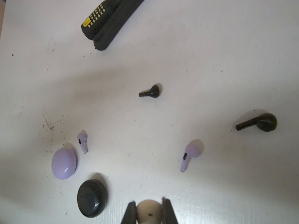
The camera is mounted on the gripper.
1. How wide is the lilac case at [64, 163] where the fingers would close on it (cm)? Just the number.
4.5
